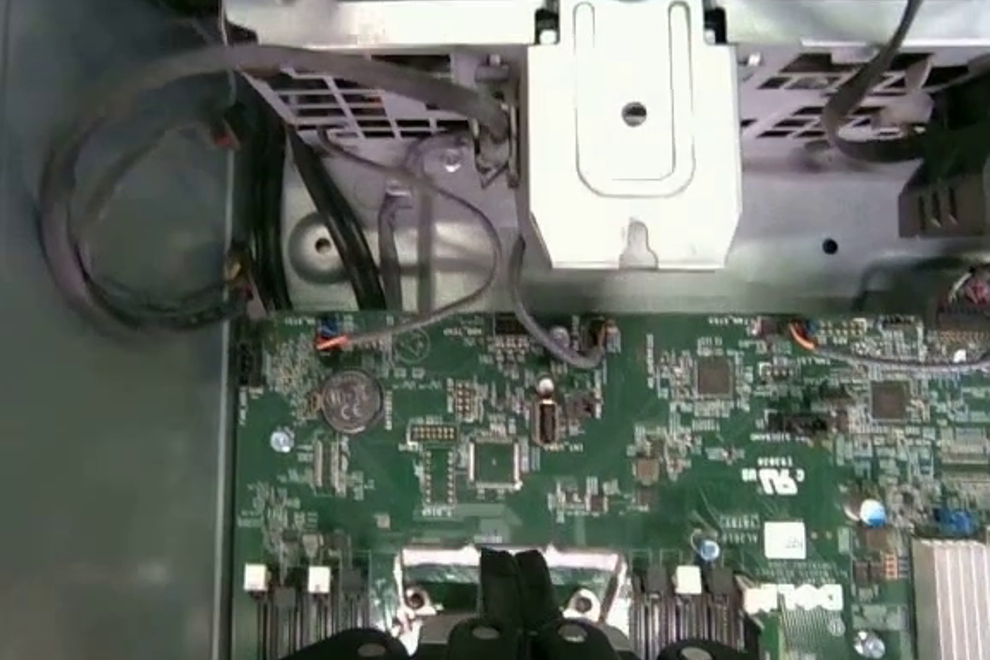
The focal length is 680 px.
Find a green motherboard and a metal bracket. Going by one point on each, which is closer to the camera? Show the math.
Green motherboard: pixel (727, 485), depth: about 22.7 cm
Metal bracket: pixel (633, 176), depth: about 15.2 cm
Depths: 15.2 < 22.7
Answer: metal bracket
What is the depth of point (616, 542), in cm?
22.6
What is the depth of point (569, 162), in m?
0.153
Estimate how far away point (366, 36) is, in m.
0.159
